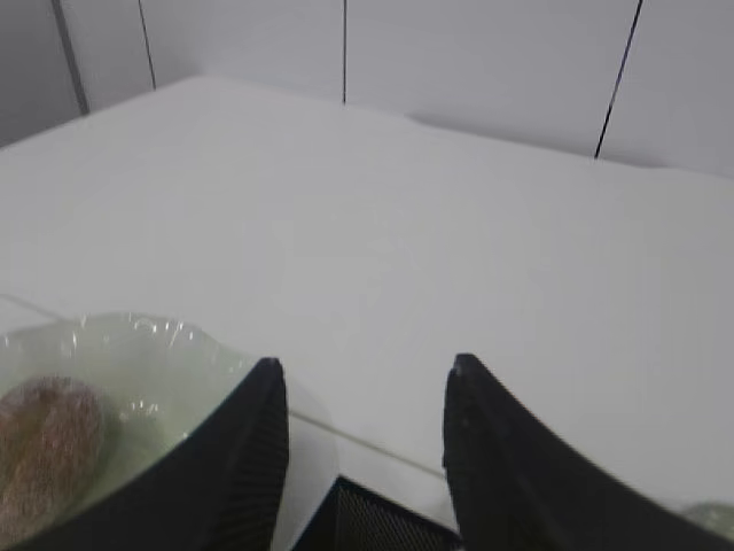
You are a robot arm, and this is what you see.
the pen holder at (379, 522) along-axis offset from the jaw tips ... 7.0 cm
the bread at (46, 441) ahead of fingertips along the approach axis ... 13.7 cm
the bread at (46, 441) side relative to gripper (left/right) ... left
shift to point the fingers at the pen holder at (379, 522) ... 0.7 cm right / 12.8 cm down
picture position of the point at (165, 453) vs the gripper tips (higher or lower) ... lower
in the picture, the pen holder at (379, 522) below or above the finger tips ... below
